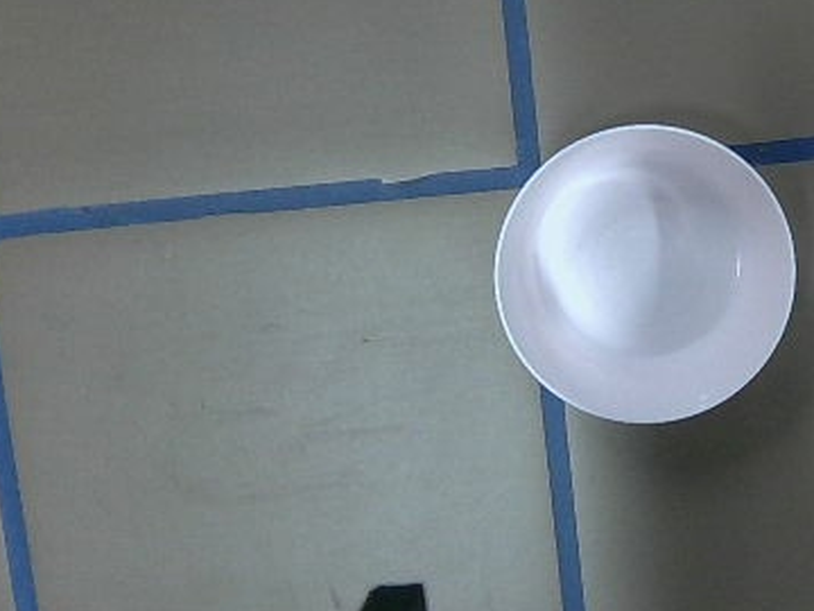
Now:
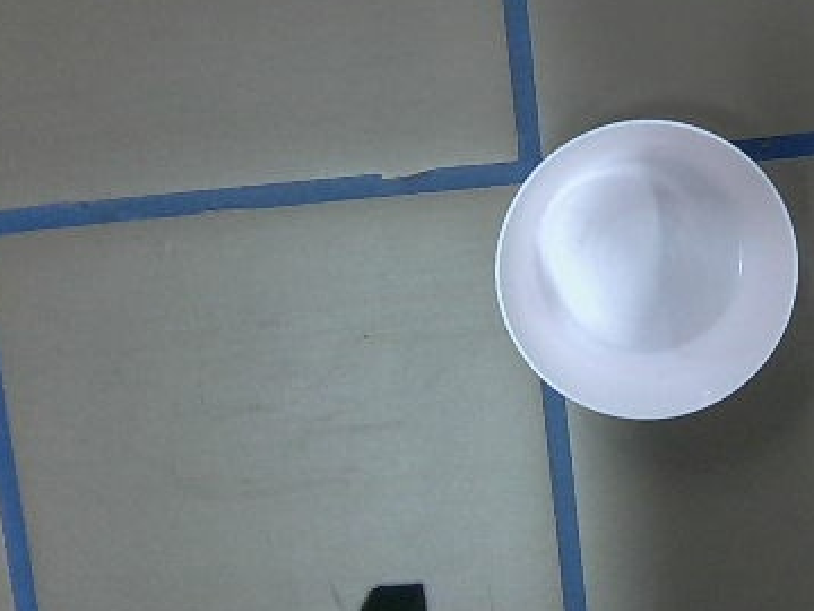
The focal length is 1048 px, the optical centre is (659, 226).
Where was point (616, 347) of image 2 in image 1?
[614, 351]
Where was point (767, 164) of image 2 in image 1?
[765, 168]
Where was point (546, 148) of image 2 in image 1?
[544, 153]
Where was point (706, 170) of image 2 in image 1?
[704, 175]
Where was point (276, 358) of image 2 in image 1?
[277, 362]
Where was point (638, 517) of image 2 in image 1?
[637, 520]
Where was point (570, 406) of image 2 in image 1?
[569, 410]
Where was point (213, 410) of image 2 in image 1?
[213, 414]
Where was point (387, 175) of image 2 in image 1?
[387, 180]
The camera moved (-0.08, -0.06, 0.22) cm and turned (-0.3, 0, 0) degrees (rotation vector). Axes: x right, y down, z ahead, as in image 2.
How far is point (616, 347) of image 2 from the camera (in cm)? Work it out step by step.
In image 1: (614, 351)
Lens distortion: small
Without the rotation = (614, 351) rotated by (0.3, 0, 0) degrees = (614, 345)
Disparity in x = 614 - 616 = -2 px, too small to triangulate
Estimated depth ≈ 45.6 cm
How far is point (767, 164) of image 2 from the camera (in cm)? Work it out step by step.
In image 1: (765, 168)
Lens distortion: small
Without the rotation = (765, 168) rotated by (0.3, 0, 0) degrees = (765, 162)
Disparity in x = 765 - 767 = -2 px, too small to triangulate
Estimated depth ≈ 45.5 cm
